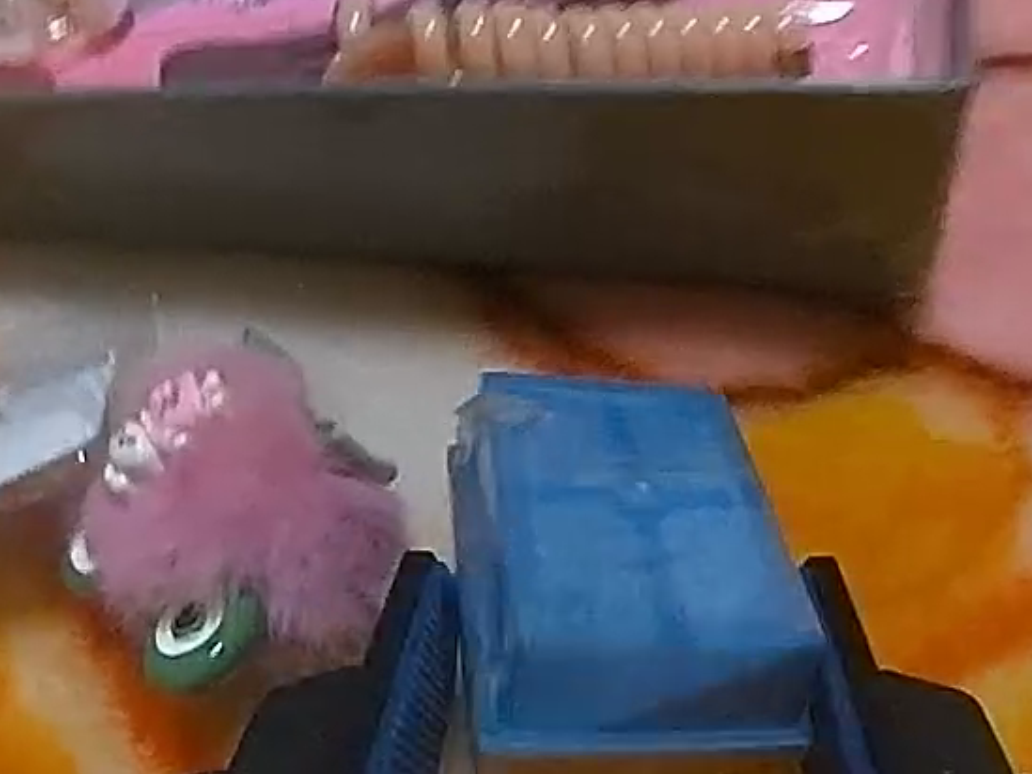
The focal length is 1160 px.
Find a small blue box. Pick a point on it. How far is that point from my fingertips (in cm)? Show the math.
Where the fingertips would meet: at (626, 623), depth ~ 12.9 cm
Small blue box: at (643, 645), depth ~ 10.0 cm
Forward = object depth - fingertip depth = 10.0 - 12.9 = -2.9 cm
Right of the fingertips ~ 0.1 cm
Down from the fingertips ~ -0.6 cm
Distance = sqrt(forward**2 + right**2 + down**2) = sqrt((-2.9)**2 + 0.1**2 + (-0.6)**2) = 3.0 cm
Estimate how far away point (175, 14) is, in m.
0.226
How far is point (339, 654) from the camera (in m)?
0.121
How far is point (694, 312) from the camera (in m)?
0.169
